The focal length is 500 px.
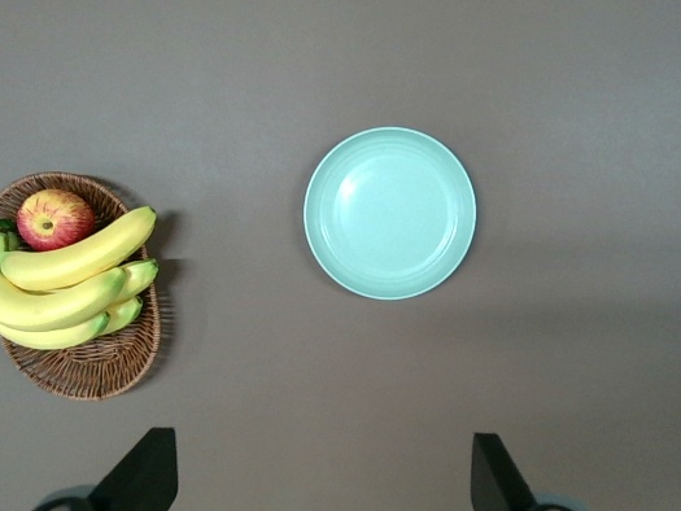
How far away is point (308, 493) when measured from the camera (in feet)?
2.158

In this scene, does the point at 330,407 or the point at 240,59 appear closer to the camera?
the point at 240,59

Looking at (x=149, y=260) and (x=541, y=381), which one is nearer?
(x=149, y=260)

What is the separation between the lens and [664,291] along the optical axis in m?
0.597

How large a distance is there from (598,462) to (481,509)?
612 millimetres

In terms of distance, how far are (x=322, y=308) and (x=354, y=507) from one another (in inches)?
10.87

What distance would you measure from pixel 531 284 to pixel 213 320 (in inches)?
15.60

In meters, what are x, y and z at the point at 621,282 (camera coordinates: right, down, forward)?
(0.344, 0.033, 0.599)

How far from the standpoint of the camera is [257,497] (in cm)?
66.3

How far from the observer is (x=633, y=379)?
61.3cm

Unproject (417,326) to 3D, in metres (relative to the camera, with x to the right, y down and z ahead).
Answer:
(0.095, 0.088, 0.620)

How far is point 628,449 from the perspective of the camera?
624 mm

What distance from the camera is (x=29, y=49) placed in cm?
60.5

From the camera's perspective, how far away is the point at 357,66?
0.586 meters

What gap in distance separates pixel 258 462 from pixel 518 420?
34.2cm

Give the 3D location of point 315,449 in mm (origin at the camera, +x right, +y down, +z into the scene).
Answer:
(-32, 254, 649)

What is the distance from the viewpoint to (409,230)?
600 mm

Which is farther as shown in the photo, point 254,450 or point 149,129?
point 254,450

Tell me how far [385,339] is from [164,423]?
312 millimetres

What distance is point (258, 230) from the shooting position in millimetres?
617

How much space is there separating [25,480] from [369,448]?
0.468 m
